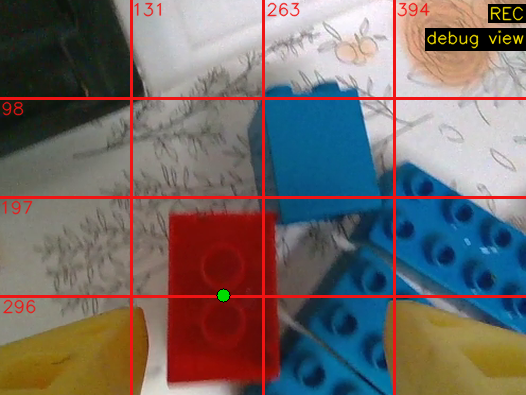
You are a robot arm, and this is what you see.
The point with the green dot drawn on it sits 0.030 m from the gripper's fingertips.
